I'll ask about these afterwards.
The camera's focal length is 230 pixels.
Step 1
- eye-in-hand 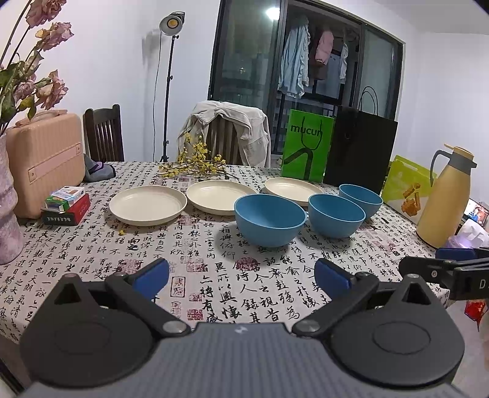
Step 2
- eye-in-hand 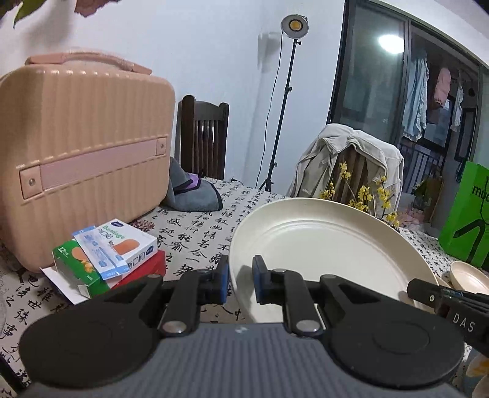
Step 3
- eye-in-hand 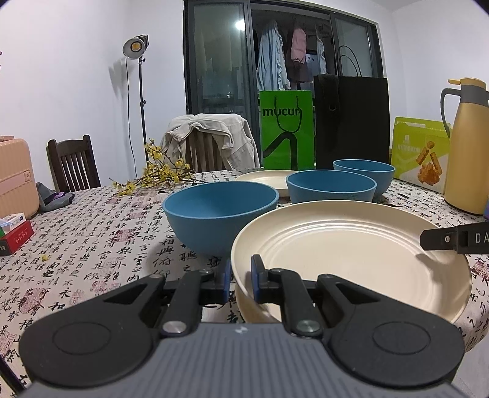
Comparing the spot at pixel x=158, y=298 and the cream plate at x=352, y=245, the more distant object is the cream plate at x=352, y=245.
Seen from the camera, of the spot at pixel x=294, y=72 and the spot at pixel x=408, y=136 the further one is the spot at pixel x=294, y=72.
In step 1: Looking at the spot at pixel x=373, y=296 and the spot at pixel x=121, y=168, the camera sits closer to the spot at pixel x=373, y=296.
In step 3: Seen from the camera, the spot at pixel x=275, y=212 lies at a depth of 0.23 meters.
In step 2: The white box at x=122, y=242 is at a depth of 0.23 meters.
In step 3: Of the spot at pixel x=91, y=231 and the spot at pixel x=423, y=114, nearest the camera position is the spot at pixel x=91, y=231.
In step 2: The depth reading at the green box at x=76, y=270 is 0.17 meters.
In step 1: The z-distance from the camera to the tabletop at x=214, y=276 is 0.40 meters.
